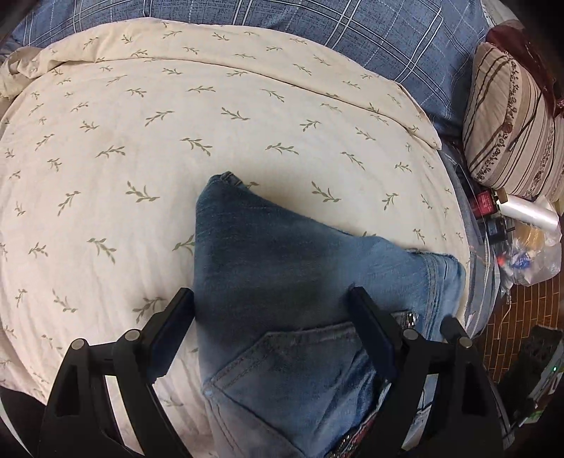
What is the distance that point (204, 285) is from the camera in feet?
0.349

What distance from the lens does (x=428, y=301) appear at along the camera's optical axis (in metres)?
0.133

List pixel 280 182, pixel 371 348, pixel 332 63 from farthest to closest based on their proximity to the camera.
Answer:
pixel 332 63 → pixel 280 182 → pixel 371 348

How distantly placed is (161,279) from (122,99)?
18.3 centimetres

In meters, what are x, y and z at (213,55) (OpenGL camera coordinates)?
(-0.072, 0.207, -0.187)

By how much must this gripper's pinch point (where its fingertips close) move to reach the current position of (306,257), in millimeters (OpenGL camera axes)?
(18, 21, 16)

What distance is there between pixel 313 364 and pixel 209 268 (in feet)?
0.252

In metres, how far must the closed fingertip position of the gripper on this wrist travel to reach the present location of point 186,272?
0.058

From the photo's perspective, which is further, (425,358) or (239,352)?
(239,352)

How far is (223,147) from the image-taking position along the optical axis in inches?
6.41

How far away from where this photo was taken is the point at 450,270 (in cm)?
14.8

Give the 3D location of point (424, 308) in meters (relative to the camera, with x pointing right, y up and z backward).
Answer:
(0.117, -0.060, -0.131)

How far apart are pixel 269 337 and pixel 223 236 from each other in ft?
0.188

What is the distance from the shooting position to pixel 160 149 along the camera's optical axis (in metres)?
0.148

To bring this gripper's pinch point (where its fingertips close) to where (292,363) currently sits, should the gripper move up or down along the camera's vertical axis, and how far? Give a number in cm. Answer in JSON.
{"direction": "down", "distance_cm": 3.5}

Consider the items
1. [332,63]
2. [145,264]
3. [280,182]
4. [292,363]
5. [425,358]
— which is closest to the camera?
[425,358]

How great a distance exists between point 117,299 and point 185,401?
0.087 metres

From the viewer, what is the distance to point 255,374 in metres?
0.095

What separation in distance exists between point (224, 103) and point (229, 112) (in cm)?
1.4

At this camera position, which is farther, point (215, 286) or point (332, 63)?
point (332, 63)

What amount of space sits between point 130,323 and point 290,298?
0.109 m

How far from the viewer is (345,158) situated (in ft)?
0.639

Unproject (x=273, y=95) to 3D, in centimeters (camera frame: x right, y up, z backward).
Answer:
(0.0, 14.1, -19.4)

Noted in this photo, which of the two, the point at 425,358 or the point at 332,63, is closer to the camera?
the point at 425,358

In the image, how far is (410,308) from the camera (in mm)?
127

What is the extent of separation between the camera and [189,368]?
0.118 m

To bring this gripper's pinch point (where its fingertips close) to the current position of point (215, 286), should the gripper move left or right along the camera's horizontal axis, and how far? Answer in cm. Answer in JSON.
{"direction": "left", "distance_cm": 2.9}
